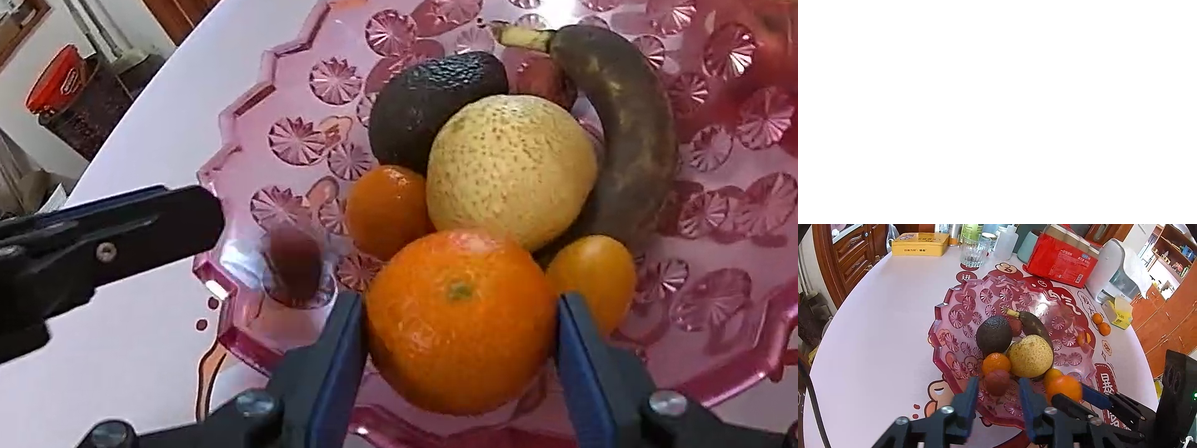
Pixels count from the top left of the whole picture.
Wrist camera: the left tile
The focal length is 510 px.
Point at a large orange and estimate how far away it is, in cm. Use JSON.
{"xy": [462, 321], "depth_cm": 10.2}
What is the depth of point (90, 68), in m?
1.086
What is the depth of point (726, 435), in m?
0.064
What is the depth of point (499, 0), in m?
0.284
